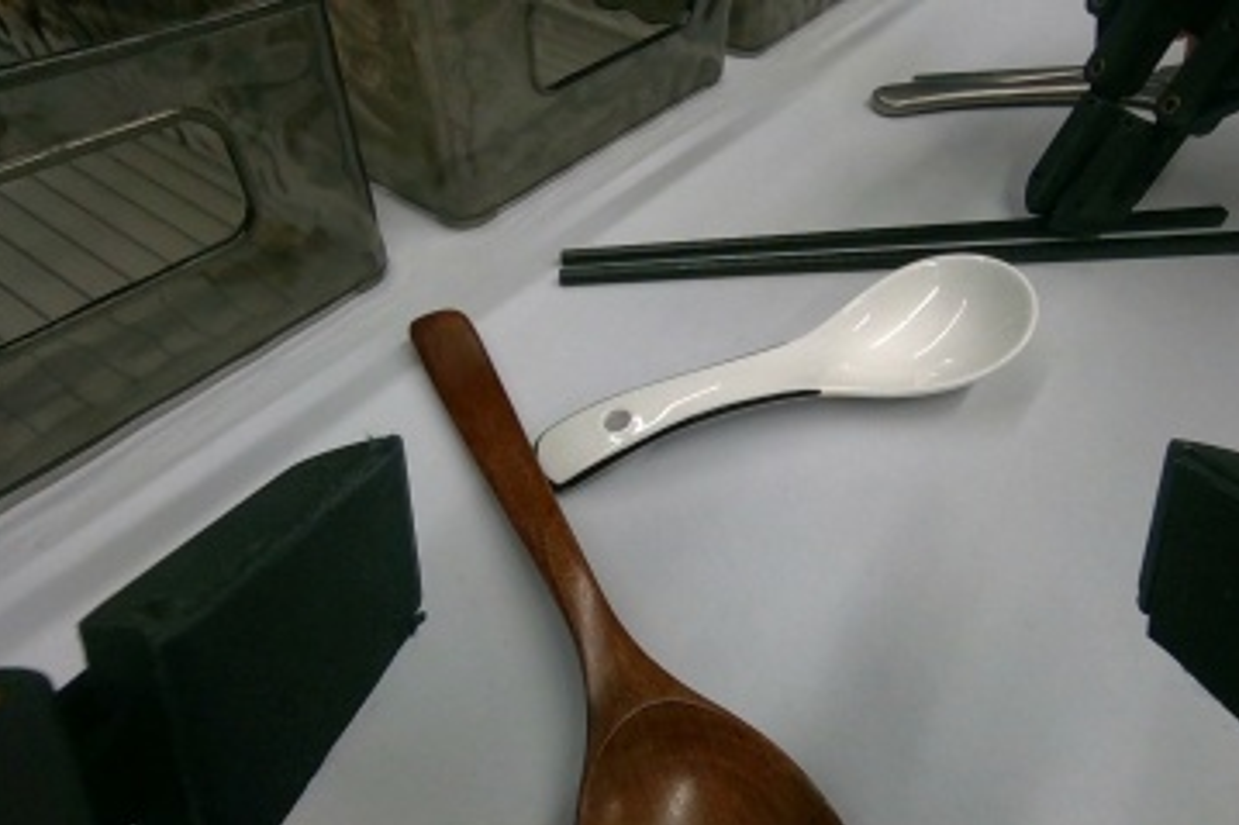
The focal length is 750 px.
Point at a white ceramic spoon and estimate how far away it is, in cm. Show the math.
Pixel: (826, 353)
Opposite edges: (536, 440), (1037, 297)
Apparent span = √((1037 - 536)² + (440 - 297)²) = 521 px
True span ≈ 13.3 cm
Depth = focal length × true span / apparent span = 750 × 13.3 / 521 = 19.1 cm
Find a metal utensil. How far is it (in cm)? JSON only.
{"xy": [971, 91], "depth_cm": 31.7}
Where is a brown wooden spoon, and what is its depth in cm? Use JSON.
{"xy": [567, 585], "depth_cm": 14.3}
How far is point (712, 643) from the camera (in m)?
0.149
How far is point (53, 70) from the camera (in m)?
0.127
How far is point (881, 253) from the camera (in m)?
0.239
